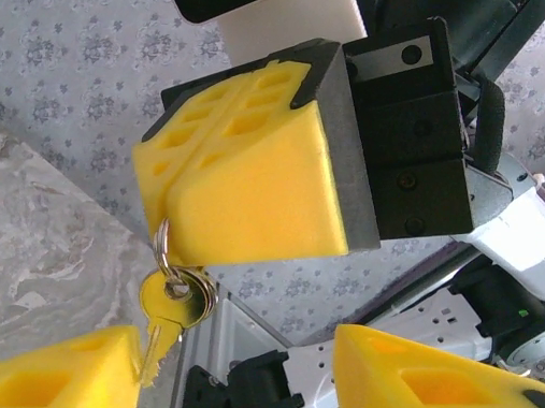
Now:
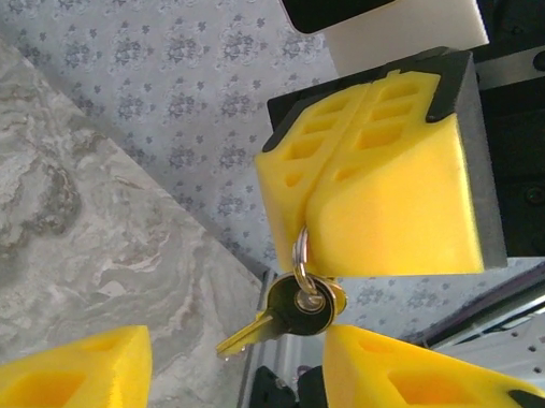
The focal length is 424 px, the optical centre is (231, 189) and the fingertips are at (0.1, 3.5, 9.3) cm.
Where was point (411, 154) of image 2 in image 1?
[271, 139]
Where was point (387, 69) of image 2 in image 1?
[269, 59]
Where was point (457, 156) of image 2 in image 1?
[317, 141]
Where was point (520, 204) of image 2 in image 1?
[393, 189]
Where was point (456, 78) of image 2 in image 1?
[323, 67]
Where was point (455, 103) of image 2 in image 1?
[317, 90]
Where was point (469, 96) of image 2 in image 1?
[336, 84]
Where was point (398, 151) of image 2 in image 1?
[258, 137]
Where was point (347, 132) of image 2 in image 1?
[220, 120]
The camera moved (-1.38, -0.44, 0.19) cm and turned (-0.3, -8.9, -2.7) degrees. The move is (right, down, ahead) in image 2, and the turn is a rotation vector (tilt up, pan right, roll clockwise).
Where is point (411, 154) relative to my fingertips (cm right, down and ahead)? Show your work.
Match in image 1: (271, 139)
Lens distortion: small
Without the rotation = (271, 139) rotated by (0.3, 8.9, 2.7) degrees = (341, 139)
Disparity in x = 341 − 411 = -70 px
Pixels from centre = 341 − 231 = 110 px
Depth = (focal length × move right − pixels from centre × move ahead) ÷ disparity = (424 × (-1.38) − 110 × 0.19) ÷ (-70) = (-585.12 − 20.9) ÷ (-70) = -606.02 ÷ (-70) = 8.7 cm
Right of the camera = (x − centre x) × depth ÷ focal length = (411 − 231) × 8.7 ÷ 424 = 3.7 cm
Down from the camera = (y − centre y) × depth ÷ focal length = (154 − 189) × 8.7 ÷ 424 = -0.7 cm
From the fingertips = (right, down, depth) − fingertips = (3.7, -0.7, 8.7) − (0.1, 3.5, 9.3) = (3.6, -4.2, -0.6) cm
Between the fingers? no
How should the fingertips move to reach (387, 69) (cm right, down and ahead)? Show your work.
Match in image 1: (269, 59)
Lens distortion: small
Without the rotation = (269, 59) rotated by (0.3, 8.9, 2.7) degrees = (343, 56)
Disparity in x = 343 − 387 = -44 px
Pixels from centre = 343 − 231 = 112 px
Depth = (focal length × move right − pixels from centre × move ahead) ÷ disparity = (424 × (-1.38) − 112 × 0.19) ÷ (-44) = (-585.12 − 21.28) ÷ (-44) = -606.4 ÷ (-44) = 13.8 cm
Right of the camera = (x − centre x) × depth ÷ focal length = (387 − 231) × 13.8 ÷ 424 = 5.1 cm
Down from the camera = (y − centre y) × depth ÷ focal length = (69 − 189) × 13.8 ÷ 424 = -3.9 cm
From the fingertips = (right, down, depth) − fingertips = (5.1, -3.9, 13.8) − (0.1, 3.5, 9.3) = (5.0, -7.4, 4.5) cm
Between the fingers? no
